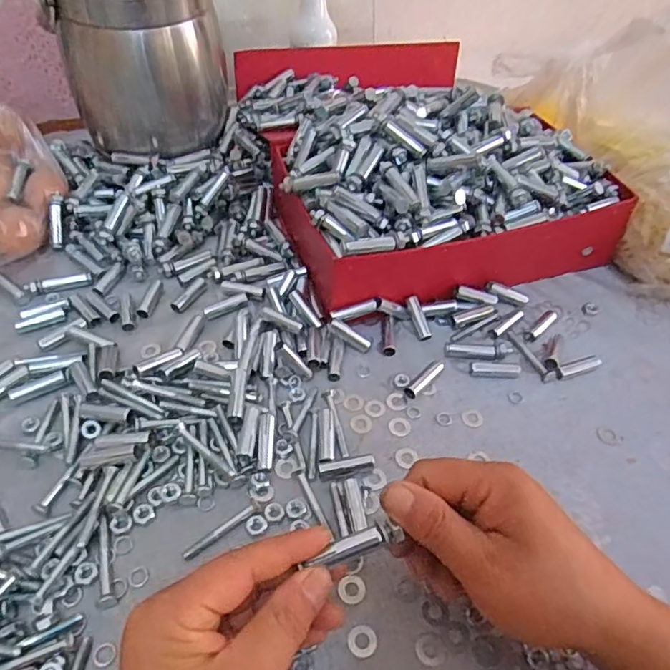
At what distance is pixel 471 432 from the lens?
416 mm

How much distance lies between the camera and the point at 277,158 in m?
0.53

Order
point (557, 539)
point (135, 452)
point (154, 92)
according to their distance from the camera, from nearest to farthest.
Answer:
point (557, 539)
point (135, 452)
point (154, 92)

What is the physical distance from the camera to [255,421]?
0.39 metres

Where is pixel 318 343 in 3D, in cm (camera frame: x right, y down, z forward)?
(-1.3, 0.7, 44.8)

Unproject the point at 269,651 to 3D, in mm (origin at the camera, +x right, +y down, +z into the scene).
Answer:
(-28, 136, 236)

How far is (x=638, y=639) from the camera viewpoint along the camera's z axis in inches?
9.78

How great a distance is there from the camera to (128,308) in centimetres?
47.7

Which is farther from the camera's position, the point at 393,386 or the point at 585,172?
the point at 585,172

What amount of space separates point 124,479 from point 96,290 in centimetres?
20.2

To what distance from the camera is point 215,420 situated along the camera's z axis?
402 millimetres

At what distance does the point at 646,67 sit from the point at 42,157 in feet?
2.06

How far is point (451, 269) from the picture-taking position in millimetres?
493

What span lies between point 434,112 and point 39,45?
481 millimetres

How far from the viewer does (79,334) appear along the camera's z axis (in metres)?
0.45

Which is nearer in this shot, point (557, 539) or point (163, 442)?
point (557, 539)

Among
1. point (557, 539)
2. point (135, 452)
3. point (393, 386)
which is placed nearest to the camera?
point (557, 539)

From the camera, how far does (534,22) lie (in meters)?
0.88

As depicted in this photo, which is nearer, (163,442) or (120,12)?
(163,442)

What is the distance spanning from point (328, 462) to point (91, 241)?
327mm

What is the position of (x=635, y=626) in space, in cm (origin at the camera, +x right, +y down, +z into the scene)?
(13.6, 13.2, 24.9)

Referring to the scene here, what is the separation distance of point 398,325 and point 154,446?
0.741ft

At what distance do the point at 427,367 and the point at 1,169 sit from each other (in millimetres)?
470
